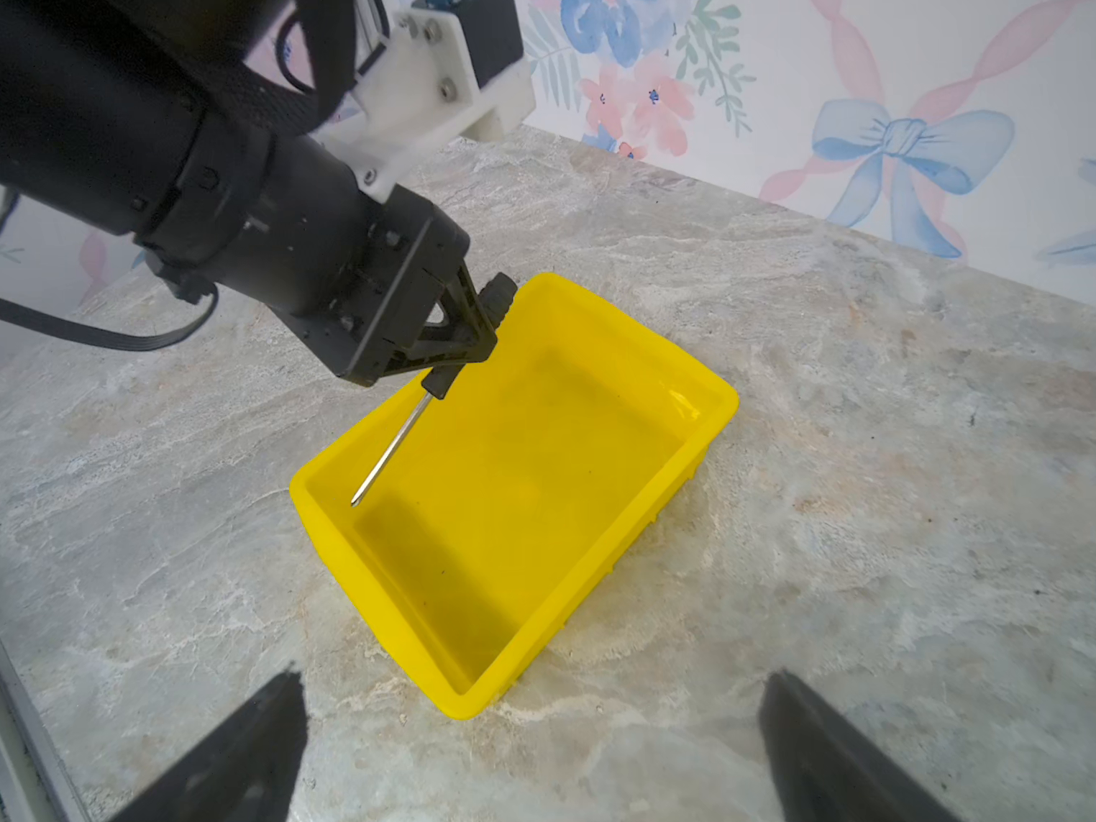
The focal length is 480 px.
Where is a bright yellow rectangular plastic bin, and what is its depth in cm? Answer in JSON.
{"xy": [557, 613], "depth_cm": 25.0}
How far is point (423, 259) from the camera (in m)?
0.168
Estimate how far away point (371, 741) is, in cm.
29.4
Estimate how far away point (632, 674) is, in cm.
29.7
